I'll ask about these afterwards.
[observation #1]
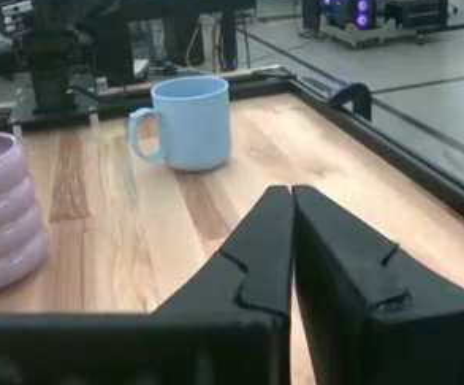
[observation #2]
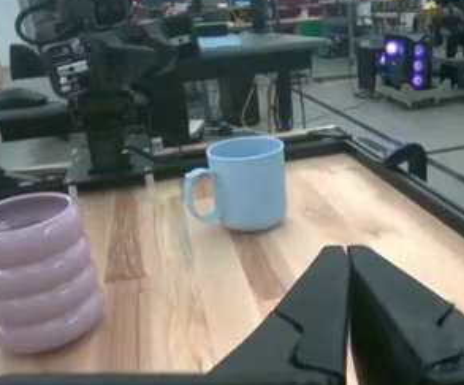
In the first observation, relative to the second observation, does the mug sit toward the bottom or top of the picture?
top
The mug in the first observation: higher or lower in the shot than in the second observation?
higher
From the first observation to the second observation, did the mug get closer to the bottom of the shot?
yes
